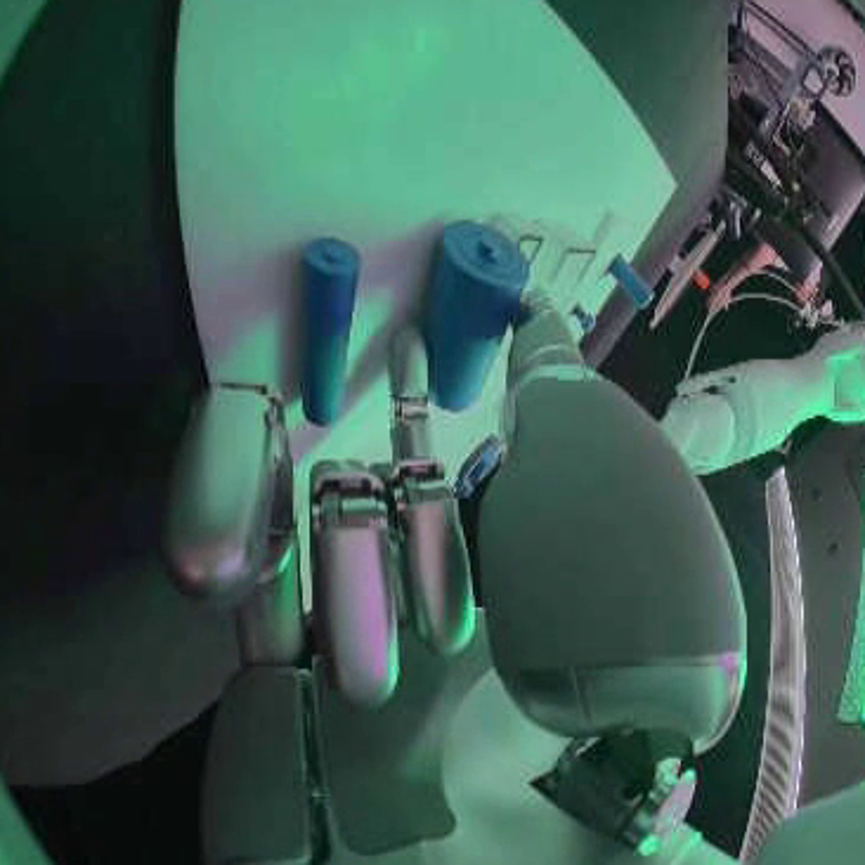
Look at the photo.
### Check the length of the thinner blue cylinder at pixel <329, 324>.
The length of the thinner blue cylinder at pixel <329, 324> is about 5.0 cm.

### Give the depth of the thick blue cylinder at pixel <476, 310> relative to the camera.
Measured from the camera, the thick blue cylinder at pixel <476, 310> is 11.2 cm away.

